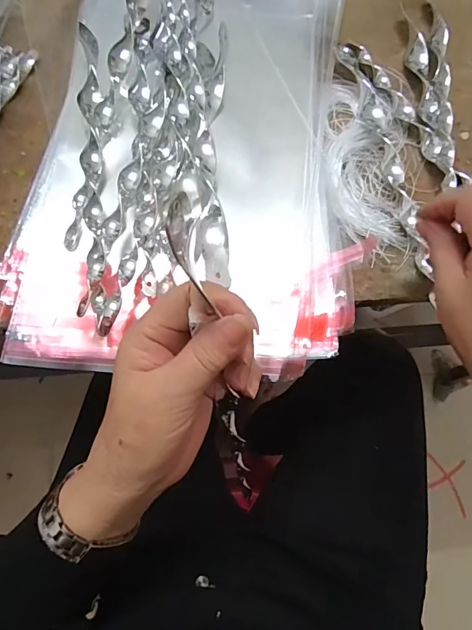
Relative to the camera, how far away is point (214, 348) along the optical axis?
8.00 inches

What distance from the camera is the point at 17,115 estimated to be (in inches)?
14.94

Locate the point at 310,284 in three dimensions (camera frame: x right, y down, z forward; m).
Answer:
(0.058, -0.024, 0.315)

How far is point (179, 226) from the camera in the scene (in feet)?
1.057

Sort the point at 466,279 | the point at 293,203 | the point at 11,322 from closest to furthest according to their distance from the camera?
the point at 466,279 → the point at 11,322 → the point at 293,203

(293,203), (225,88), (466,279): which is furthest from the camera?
(225,88)

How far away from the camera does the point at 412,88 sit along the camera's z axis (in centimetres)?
40.9

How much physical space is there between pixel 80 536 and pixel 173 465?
0.199 feet

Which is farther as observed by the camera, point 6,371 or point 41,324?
point 6,371

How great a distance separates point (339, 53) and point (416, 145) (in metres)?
0.126

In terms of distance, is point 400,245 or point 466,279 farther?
point 400,245

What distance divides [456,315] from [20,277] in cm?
30.4

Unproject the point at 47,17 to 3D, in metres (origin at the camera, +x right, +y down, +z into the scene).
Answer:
(-0.190, -0.301, 0.412)

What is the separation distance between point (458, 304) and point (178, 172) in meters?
0.228

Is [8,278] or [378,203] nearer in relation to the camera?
[8,278]

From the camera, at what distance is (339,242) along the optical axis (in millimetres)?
336

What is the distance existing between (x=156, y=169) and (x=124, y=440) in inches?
8.28

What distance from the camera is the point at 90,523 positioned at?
218mm

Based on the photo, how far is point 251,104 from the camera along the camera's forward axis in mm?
376

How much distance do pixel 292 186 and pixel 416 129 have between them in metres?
0.145

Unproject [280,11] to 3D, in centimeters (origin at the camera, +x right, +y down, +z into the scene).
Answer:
(4.7, -31.8, 42.6)

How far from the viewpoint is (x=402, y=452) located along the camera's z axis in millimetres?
453

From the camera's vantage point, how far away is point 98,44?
0.387 metres
